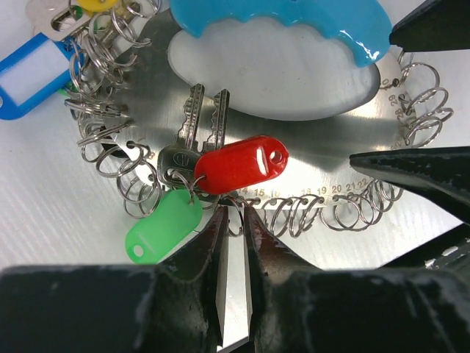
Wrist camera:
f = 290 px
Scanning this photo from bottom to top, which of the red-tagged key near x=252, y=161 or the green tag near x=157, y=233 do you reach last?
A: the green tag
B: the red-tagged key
B: the red-tagged key
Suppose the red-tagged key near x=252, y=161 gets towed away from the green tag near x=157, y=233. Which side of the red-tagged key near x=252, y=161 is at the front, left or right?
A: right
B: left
A: right
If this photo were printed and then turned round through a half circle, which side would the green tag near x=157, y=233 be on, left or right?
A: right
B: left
A: right
